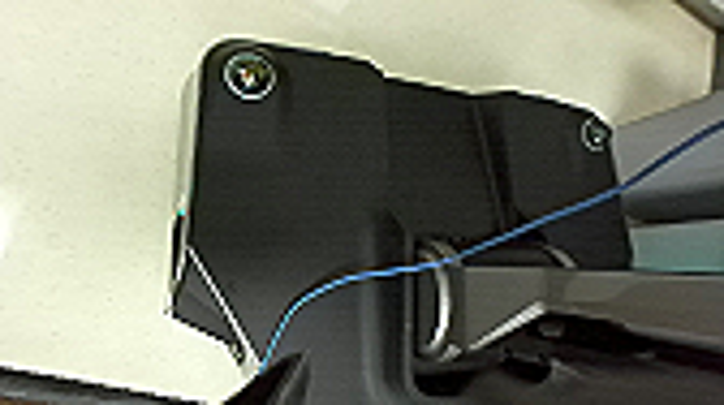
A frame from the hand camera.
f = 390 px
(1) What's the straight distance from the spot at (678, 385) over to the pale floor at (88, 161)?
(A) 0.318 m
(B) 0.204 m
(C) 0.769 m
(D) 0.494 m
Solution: C
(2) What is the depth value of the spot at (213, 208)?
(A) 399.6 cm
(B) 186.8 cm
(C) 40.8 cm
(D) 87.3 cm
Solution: C
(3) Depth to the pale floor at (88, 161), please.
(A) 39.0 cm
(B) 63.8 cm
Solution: B
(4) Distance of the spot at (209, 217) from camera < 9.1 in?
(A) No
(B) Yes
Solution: A
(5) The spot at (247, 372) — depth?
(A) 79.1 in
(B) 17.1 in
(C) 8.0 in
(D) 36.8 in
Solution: B
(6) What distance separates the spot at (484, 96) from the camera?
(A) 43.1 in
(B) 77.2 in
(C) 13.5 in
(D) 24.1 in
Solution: D
